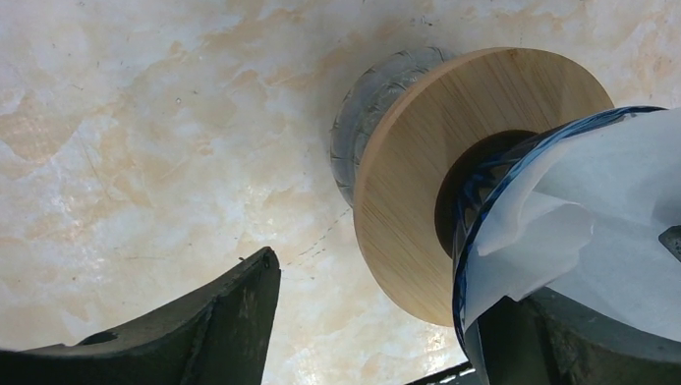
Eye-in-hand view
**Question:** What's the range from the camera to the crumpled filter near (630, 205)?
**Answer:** That's 11.9 cm.

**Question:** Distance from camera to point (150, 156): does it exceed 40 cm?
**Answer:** no

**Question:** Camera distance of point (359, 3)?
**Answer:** 23.4 cm, roughly.

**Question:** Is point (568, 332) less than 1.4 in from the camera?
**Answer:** no

